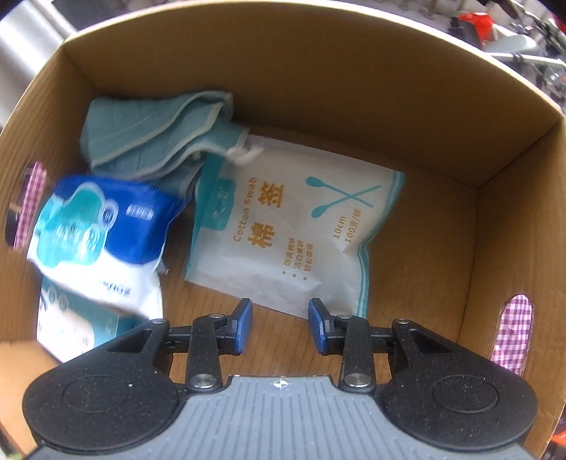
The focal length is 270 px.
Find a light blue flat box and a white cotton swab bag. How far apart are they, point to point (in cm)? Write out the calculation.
Light blue flat box: pixel (66, 325), depth ≈ 15.4 cm
White cotton swab bag: pixel (294, 226), depth ≈ 16.9 cm
Gap across the image ≈ 19.7 cm
Depth gap = 16.9 − 15.4 = 1.5 cm
Total distance = √(gap across the image² + depth gap²) = √(19.7² + 1.5²) = 19.8 cm
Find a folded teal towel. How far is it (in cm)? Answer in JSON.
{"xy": [152, 141], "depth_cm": 17.3}
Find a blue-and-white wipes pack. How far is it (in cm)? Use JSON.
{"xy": [103, 226], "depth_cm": 15.0}
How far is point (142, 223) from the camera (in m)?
0.15
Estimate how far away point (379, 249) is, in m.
0.17
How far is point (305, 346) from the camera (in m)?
0.16
